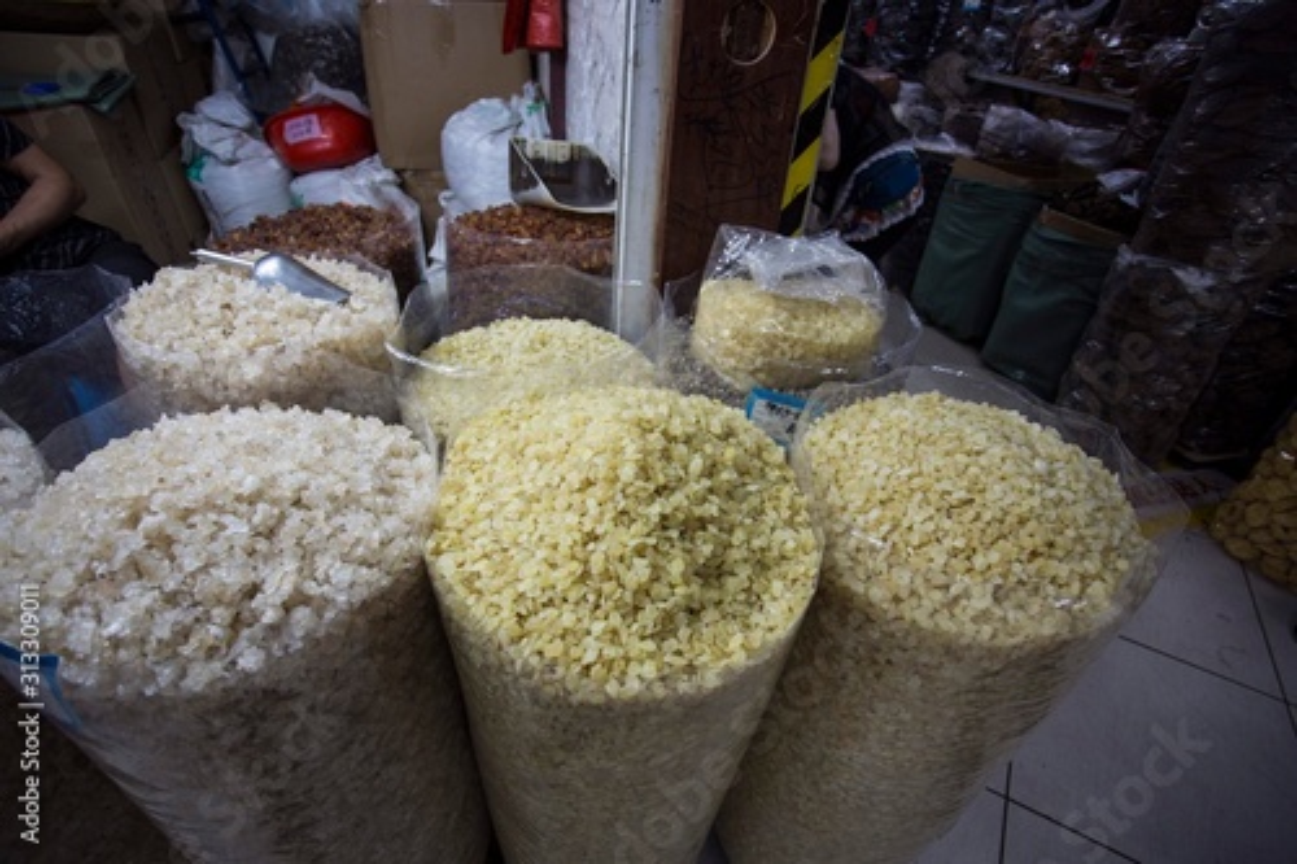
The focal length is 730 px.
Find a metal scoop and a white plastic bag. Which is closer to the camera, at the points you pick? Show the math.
Metal scoop: at (281, 273), depth ≈ 105.0 cm
White plastic bag: at (488, 146), depth ≈ 183.0 cm
Comparison: 105.0 < 183.0
Answer: metal scoop
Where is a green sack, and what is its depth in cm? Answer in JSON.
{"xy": [1046, 307], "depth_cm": 237.1}
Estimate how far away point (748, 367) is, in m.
0.998
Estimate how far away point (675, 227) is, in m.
1.079
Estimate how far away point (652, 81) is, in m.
0.982
